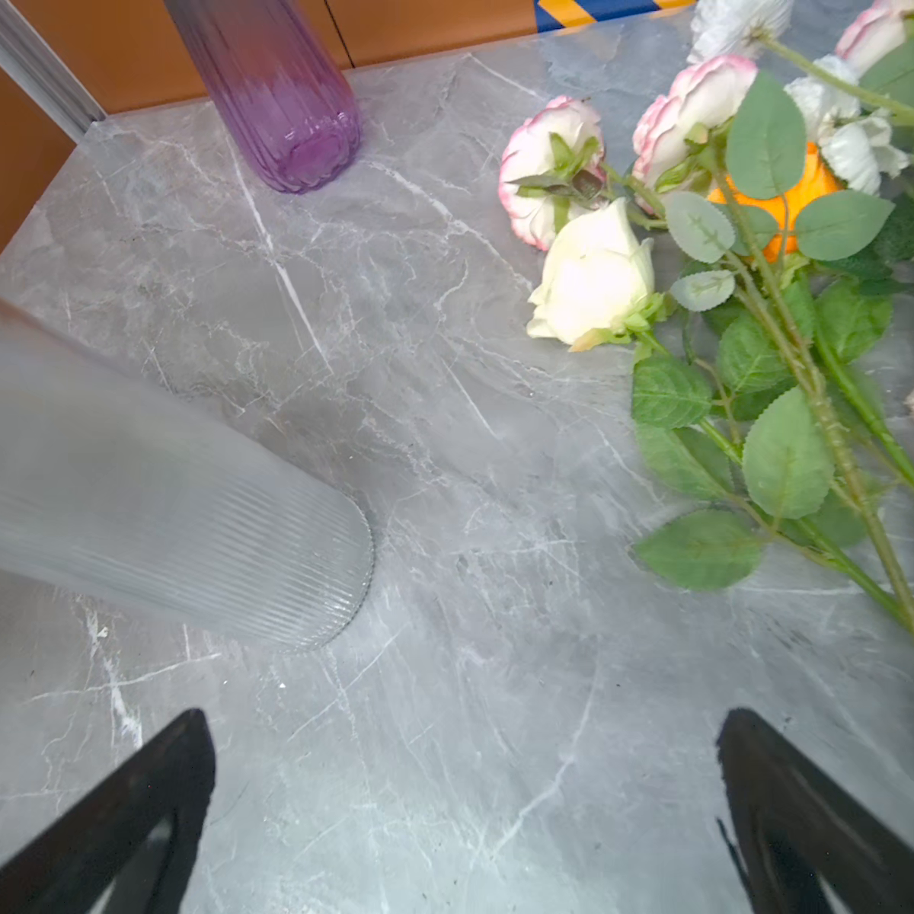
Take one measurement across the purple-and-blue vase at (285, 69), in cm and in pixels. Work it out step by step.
True size ≈ 9.2 cm
Endpoints: (216, 108), (323, 49)
Size in pixels = sqrt((323 - 216)^2 + (108 - 49)^2) = 122 px
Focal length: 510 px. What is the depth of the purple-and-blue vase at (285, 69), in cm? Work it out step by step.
Distance from the camera = focal length * true size / size in pixels = 510 * 9.2 / 122 = 38.5 cm
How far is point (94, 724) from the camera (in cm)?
29.2
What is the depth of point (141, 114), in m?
0.617
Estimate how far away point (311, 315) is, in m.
0.378
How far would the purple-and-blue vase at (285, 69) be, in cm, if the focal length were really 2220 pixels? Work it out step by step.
Distance from the camera = focal length * true size / size in pixels = 2220 * 9.2 / 122 = 167.4 cm
